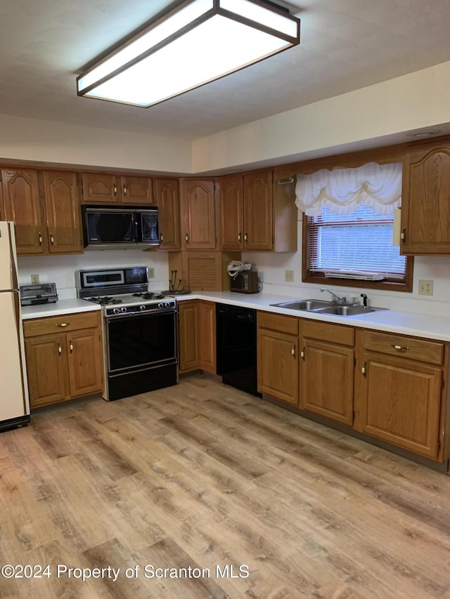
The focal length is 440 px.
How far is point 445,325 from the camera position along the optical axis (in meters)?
2.88

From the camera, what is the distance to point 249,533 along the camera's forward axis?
89.7 inches

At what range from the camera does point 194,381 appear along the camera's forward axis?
466 cm

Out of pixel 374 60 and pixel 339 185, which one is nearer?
pixel 374 60

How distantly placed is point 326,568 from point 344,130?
268cm

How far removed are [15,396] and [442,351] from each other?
3.12 meters

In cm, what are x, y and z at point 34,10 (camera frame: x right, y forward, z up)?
(-80, 188, 122)

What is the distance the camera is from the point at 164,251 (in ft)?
15.9

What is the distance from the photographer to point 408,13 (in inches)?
77.1

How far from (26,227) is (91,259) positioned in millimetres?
802

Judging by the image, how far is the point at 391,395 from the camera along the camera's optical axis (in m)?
2.96

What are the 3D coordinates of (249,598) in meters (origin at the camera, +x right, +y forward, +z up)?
(0.10, 1.86, -1.26)

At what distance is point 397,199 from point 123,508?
2.83m

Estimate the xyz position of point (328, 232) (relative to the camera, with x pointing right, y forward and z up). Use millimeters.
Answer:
(950, 4094, 622)

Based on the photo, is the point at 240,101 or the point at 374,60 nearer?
the point at 374,60

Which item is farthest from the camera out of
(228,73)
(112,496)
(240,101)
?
(240,101)

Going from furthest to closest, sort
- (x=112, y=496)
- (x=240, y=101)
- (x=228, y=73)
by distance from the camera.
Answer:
(x=240, y=101) → (x=112, y=496) → (x=228, y=73)

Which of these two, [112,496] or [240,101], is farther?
[240,101]

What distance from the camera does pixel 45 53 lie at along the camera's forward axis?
7.57 ft

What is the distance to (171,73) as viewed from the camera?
2.33 metres

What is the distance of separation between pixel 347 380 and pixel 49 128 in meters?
3.15

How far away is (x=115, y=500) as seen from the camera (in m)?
2.59

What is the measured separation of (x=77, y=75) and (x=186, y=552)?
2677 mm
